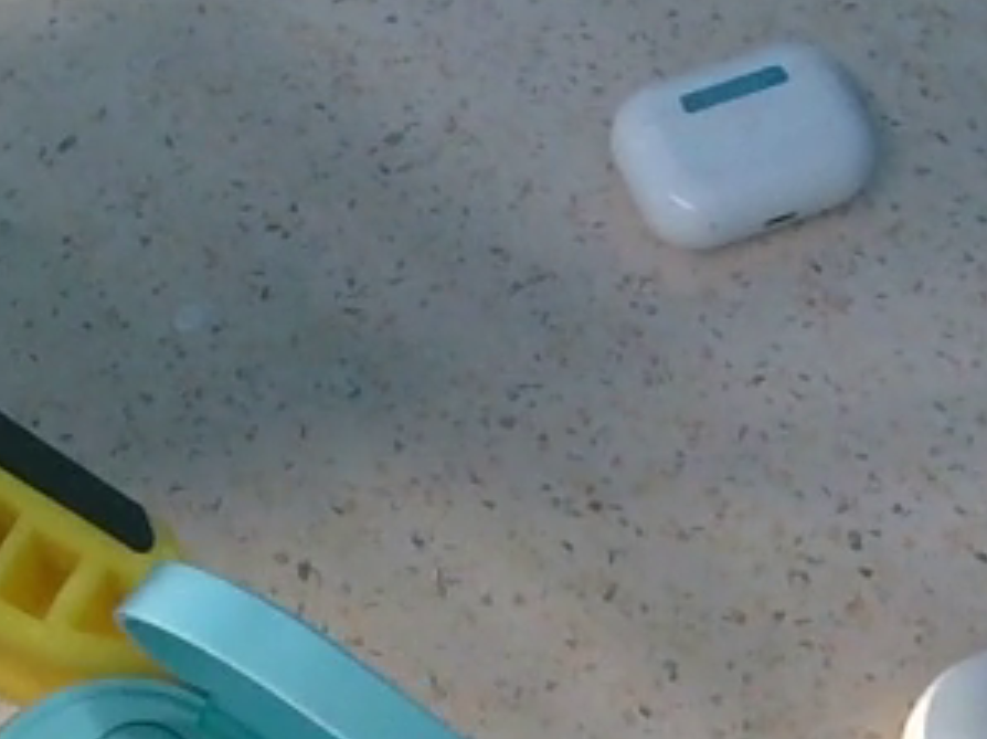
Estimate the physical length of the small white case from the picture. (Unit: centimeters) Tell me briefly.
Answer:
Somewhere around 5.9 centimeters.
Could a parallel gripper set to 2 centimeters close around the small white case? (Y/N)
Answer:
N
